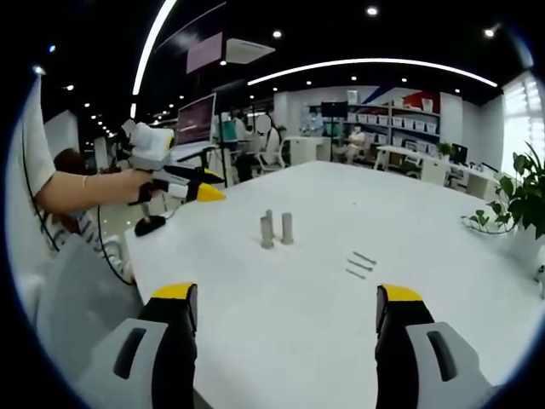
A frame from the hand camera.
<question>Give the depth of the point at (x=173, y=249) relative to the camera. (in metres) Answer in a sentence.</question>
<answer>Relative to the camera, the point at (x=173, y=249) sits at a depth of 0.351 m.</answer>
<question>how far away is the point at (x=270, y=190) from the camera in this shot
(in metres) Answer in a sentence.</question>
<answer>The distance between the lens and the point at (x=270, y=190) is 0.682 m.</answer>
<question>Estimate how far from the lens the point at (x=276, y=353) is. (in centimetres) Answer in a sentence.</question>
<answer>The z-distance from the camera to the point at (x=276, y=353) is 16.3 cm.</answer>
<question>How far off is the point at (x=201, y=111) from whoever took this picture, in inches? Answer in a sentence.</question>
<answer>The point at (x=201, y=111) is at a depth of 27.3 in.</answer>
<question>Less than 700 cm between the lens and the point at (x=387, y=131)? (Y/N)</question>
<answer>Y</answer>
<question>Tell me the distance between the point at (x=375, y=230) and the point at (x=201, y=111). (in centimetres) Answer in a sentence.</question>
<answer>Measured point to point, the point at (x=375, y=230) and the point at (x=201, y=111) are 83.9 cm apart.</answer>
